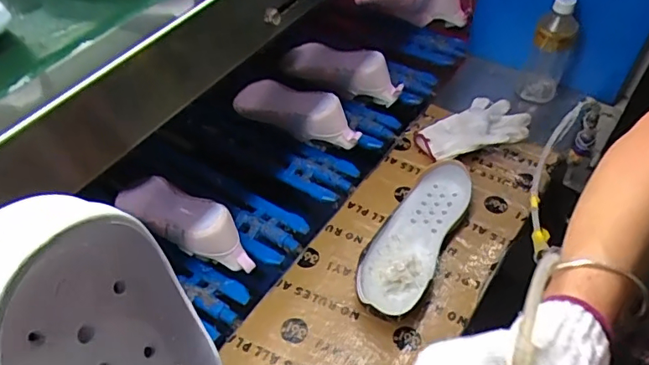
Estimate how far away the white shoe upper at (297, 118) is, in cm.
84.0
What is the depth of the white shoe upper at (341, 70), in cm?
88.1
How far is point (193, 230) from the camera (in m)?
0.70
